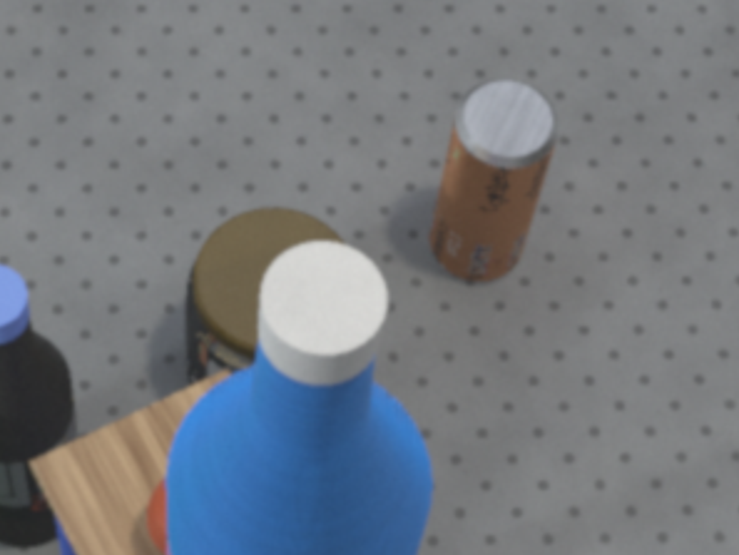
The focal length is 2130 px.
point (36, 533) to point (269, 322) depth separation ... 58.3 cm.
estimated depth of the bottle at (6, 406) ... 95.9 cm.
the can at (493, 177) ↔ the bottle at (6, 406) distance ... 28.2 cm.
